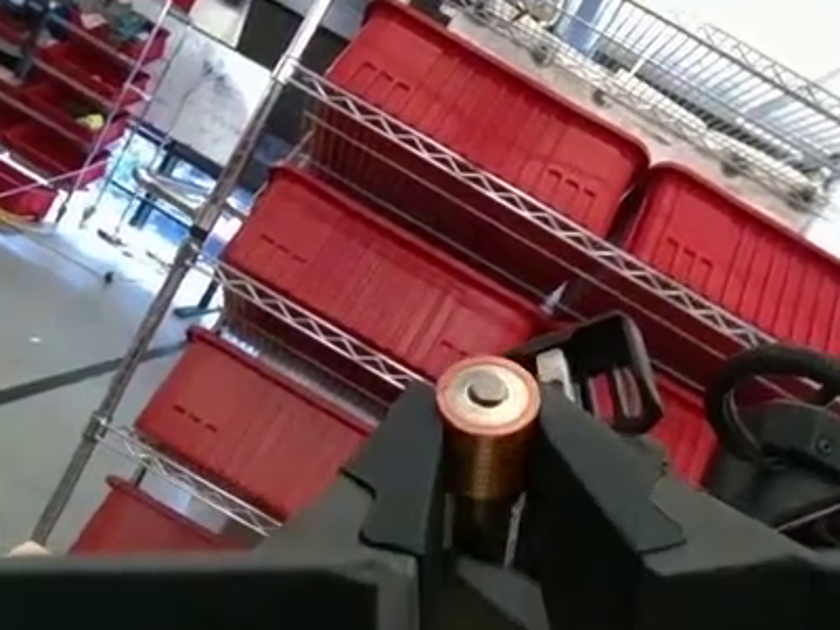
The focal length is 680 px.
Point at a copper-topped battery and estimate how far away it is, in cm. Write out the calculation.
Location: (487, 386)
Edge pixels: (488, 356), (488, 499)
Size in pixels = 499 − 356 = 143 px
Physical size ≈ 2.0 cm
Depth = focal length × physical size ÷ size in pixels = 680 × 2.0 ÷ 143 = 9.5 cm
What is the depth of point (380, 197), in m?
1.218
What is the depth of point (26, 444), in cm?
208.8
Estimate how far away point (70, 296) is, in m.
3.355
